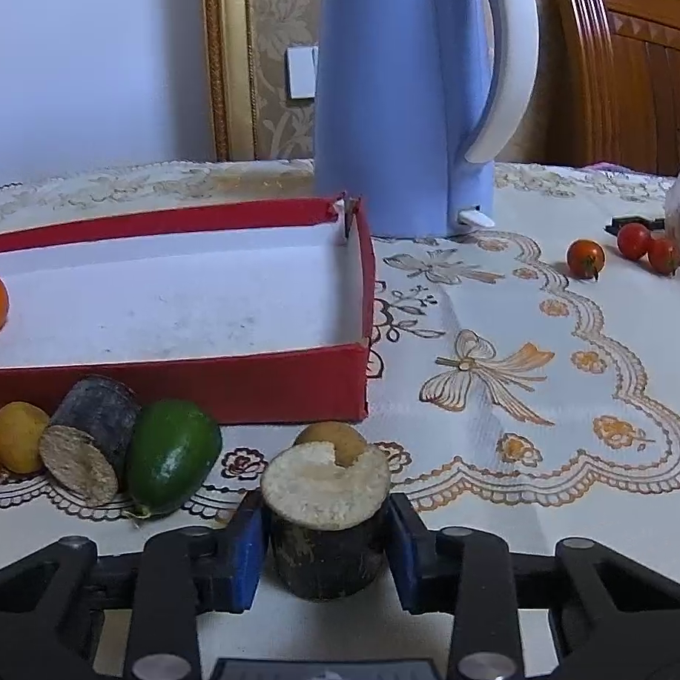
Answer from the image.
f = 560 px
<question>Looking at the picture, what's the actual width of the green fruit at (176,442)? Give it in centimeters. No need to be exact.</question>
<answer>roughly 3 cm</answer>
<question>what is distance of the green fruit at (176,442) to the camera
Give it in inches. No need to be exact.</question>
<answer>7 in from the camera.</answer>
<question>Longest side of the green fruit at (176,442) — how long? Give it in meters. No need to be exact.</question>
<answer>Probably 0.04 m.</answer>
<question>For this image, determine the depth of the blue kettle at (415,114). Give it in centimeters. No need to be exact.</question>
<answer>Depth: 35 cm.</answer>
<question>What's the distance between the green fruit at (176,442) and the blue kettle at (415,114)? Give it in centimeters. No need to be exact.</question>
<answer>About 29 cm apart.</answer>
